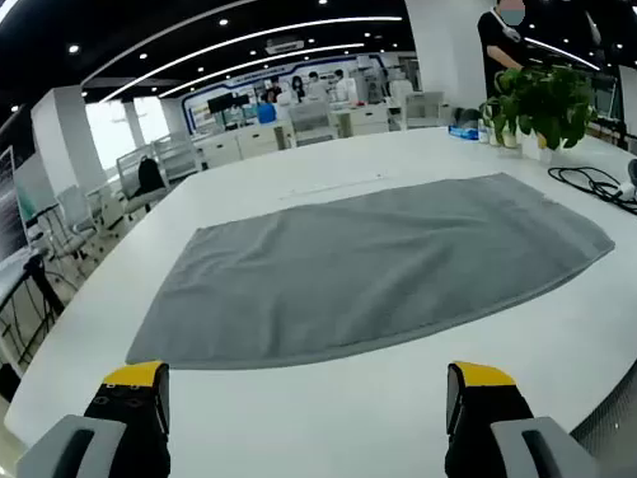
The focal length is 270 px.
Query: hey which is further back, the surface at (x=295, y=69) or the surface at (x=200, y=38)
Return JSON.
Result: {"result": "surface at (x=295, y=69)"}
Query: Give a pixel on the towel, and its distance along the optical axis in feet. Return JSON.
Result: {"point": [366, 267], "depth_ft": 1.1}
